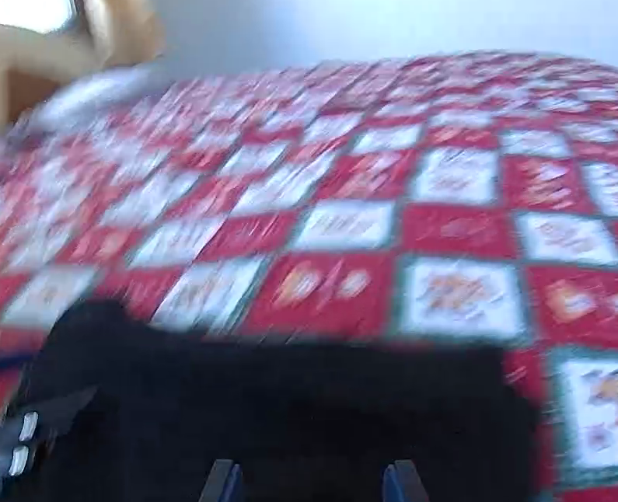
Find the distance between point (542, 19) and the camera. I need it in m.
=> 1.95
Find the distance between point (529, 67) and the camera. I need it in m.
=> 1.11
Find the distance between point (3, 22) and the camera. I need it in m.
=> 1.27
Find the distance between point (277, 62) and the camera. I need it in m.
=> 2.40
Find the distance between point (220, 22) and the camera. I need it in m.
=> 2.34
